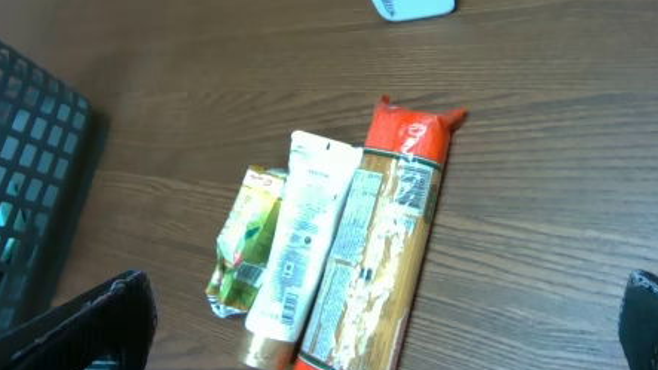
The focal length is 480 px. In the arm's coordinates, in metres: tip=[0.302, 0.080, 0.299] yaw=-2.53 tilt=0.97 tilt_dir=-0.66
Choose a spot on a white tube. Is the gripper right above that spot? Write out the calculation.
White tube: pixel (324, 159)
Going straight down, the gripper lands at: (556, 351)
Error right in the picture: about -0.187 m
Error up in the picture: about 0.168 m
Picture right, in the arm's axes = (cos(yaw), sin(yaw)) = (cos(-2.53), sin(-2.53)) = (-0.819, -0.574)
Picture up, in the arm's axes = (-sin(yaw), cos(yaw)) = (0.574, -0.819)
Move = error right * picture right + error up * picture up = -0.187 * (-0.819, -0.574) + 0.168 * (0.574, -0.819) = (0.250, -0.030) m
Target = tip + move = (0.302, 0.080) + (0.250, -0.030) = (0.552, 0.050) m
Distance to move = sqrt(0.250^2 + (-0.030)^2) = 0.252 m
Lined up (within 0.02 m)? 0.252 >= 0.02, so no
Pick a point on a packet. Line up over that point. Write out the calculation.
Packet: pixel (245, 238)
Going straight down, the gripper lands at: (556, 351)
Error right in the picture: about -0.257 m
Error up in the picture: about 0.095 m
Picture right, in the arm's axes = (cos(yaw), sin(yaw)) = (cos(-2.53), sin(-2.53)) = (-0.819, -0.574)
Picture up, in the arm's axes = (-sin(yaw), cos(yaw)) = (0.574, -0.819)
Move = error right * picture right + error up * picture up = -0.257 * (-0.819, -0.574) + 0.095 * (0.574, -0.819) = (0.265, 0.070) m
Target = tip + move = (0.302, 0.080) + (0.265, 0.070) = (0.567, 0.150) m
Distance to move = sqrt(0.265^2 + 0.070^2) = 0.274 m
Lined up to begin with (within 0.02 m)? 0.274 >= 0.02, so no
